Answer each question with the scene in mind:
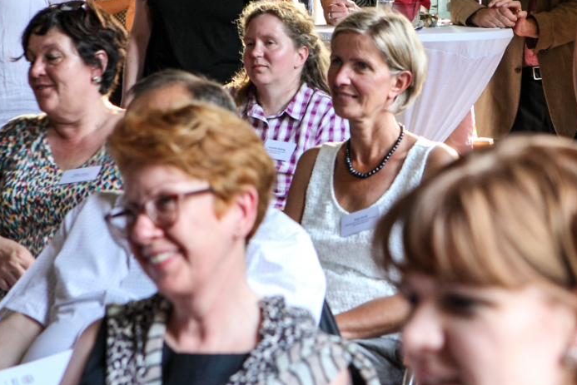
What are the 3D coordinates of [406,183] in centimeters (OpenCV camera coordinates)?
(31, -2, 306)

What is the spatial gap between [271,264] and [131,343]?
550 millimetres

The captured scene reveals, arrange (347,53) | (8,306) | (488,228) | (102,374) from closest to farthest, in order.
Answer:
(488,228)
(102,374)
(8,306)
(347,53)

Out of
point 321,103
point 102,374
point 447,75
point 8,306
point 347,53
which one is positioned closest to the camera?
point 102,374

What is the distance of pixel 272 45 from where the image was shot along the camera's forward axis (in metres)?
3.89

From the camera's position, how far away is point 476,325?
1.01 metres

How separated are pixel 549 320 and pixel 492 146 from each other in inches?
7.0

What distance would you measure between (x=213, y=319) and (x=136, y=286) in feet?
3.03

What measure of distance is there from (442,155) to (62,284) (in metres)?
1.07

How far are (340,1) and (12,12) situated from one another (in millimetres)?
1502

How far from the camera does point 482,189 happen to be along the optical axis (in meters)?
1.02

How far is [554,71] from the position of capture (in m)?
5.16

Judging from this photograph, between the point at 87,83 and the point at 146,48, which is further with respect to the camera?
the point at 146,48

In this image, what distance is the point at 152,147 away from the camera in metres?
1.75

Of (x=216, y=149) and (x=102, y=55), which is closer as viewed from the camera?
(x=216, y=149)

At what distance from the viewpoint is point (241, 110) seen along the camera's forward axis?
3937mm

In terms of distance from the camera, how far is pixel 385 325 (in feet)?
9.25

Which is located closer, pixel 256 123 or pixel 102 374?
pixel 102 374

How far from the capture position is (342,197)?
3153 millimetres

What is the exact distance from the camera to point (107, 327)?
5.87ft

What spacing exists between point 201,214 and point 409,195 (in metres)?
0.71

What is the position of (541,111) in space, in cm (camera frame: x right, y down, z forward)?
(115, -37, 534)

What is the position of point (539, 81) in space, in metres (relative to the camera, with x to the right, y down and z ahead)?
(1.14, -0.50, 5.32)
